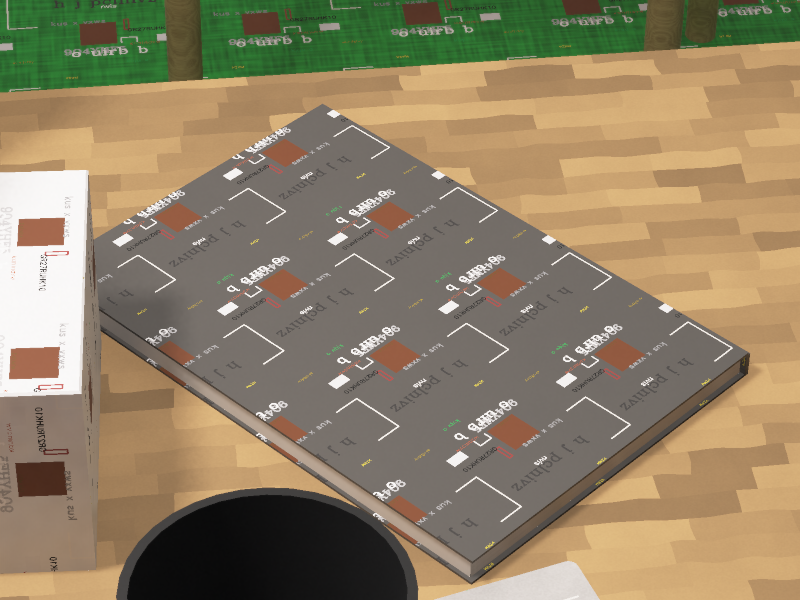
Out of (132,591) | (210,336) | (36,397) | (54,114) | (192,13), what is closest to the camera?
(132,591)

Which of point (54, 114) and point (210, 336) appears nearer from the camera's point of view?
point (210, 336)

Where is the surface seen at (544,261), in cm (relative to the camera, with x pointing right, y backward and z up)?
(5.3, -101.4, 1.4)

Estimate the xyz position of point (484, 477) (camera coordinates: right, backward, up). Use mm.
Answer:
(28, -926, -59)

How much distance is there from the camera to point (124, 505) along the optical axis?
92.9cm

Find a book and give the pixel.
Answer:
(404, 337)

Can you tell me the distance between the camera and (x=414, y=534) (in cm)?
91.5

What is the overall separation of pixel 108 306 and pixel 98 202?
7.6 cm

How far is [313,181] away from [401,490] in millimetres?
171

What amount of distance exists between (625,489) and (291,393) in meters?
0.12

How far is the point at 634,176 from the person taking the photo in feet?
3.51

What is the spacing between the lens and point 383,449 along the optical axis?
36.83 inches

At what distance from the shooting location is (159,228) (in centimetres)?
102.6

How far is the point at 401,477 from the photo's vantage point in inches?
36.43

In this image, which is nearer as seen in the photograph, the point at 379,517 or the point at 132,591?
the point at 132,591

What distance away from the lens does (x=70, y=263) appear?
2.960 feet

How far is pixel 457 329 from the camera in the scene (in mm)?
984

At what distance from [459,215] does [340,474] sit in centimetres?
14.3
